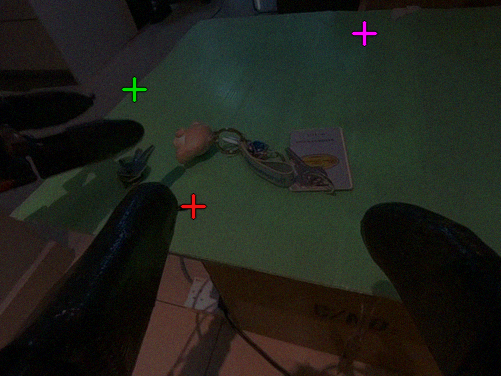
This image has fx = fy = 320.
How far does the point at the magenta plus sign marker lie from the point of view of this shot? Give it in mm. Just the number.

422

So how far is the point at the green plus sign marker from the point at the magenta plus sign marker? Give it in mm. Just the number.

321

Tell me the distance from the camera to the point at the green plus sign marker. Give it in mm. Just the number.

425

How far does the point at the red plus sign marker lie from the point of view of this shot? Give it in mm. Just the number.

263

